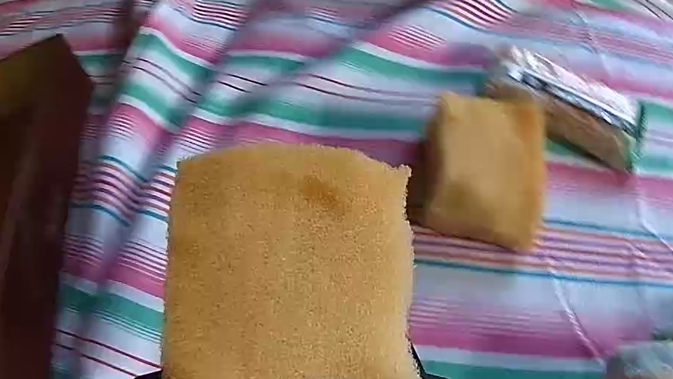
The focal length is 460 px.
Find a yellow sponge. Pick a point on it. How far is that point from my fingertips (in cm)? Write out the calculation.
Where the fingertips would meet: at (294, 341), depth ~ 12.9 cm
Yellow sponge: at (286, 358), depth ~ 8.3 cm
Forward = object depth - fingertip depth = 8.3 - 12.9 = -4.6 cm
Right of the fingertips ~ -0.2 cm
Down from the fingertips ~ -1.0 cm
Total distance = sqrt(forward**2 + right**2 + down**2) = sqrt((-4.6)**2 + (-0.2)**2 + (-1.0)**2) = 4.7 cm
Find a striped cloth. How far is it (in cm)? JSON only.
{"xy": [291, 34], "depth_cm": 30.1}
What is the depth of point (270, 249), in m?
0.094
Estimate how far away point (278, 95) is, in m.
0.263
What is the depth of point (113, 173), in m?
0.250
